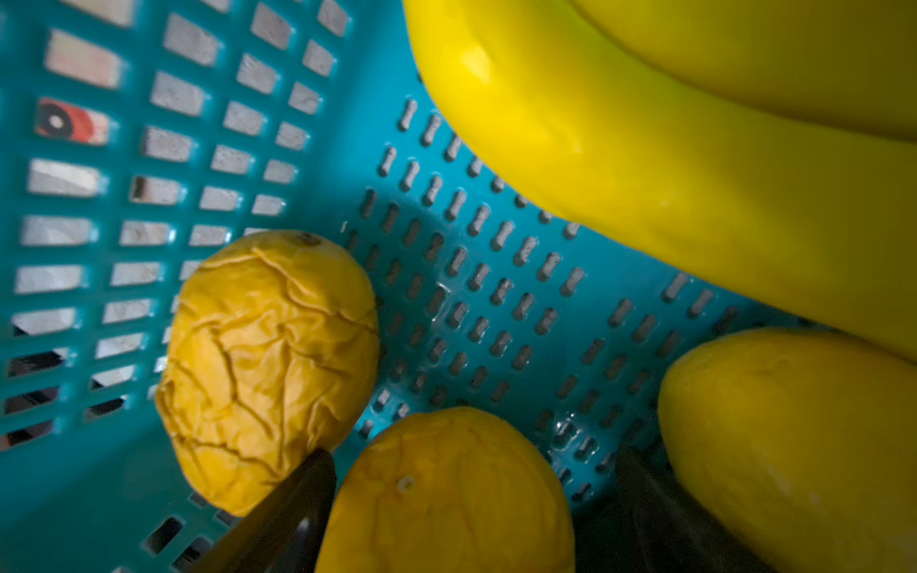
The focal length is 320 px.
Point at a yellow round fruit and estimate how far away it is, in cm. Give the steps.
Position in the image: (269, 376)
Edge pixels: (196, 271), (330, 449)
Span in pixels = √((330 - 196)² + (449 - 271)²) = 223 px
True span ≈ 5.5 cm
Distance = focal length × true span / span in pixels = 320 × 5.5 / 223 = 7.9 cm
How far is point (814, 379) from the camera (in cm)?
6.6
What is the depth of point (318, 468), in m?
0.085
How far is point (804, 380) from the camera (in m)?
0.066
